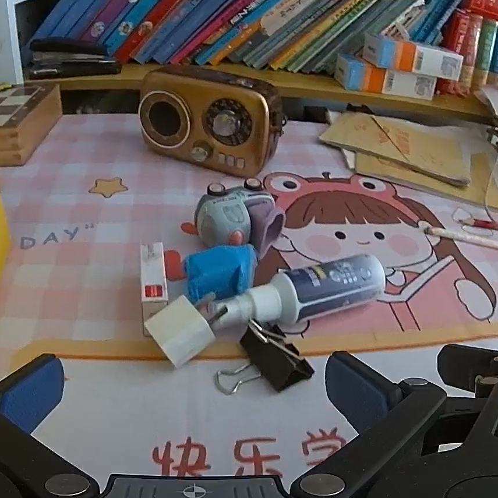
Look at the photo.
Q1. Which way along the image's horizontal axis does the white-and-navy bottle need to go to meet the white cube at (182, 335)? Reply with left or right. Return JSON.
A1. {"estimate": "left"}

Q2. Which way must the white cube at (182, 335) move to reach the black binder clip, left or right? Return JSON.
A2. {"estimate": "right"}

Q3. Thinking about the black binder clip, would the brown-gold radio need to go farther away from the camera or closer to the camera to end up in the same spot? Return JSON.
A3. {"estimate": "closer"}

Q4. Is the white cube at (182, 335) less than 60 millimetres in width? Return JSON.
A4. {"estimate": true}

